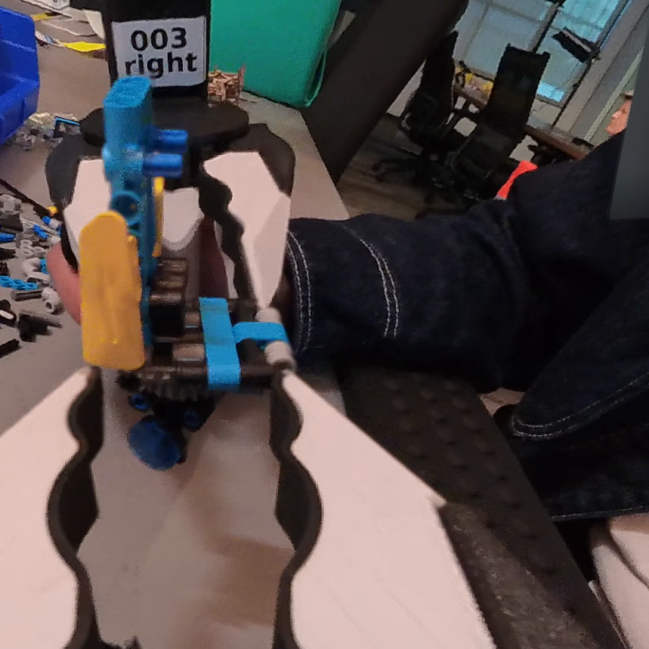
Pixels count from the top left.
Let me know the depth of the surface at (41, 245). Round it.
41 centimetres
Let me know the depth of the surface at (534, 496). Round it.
35 centimetres
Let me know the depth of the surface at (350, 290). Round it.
39 centimetres
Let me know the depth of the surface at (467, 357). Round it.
43 centimetres
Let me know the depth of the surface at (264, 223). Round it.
21 centimetres
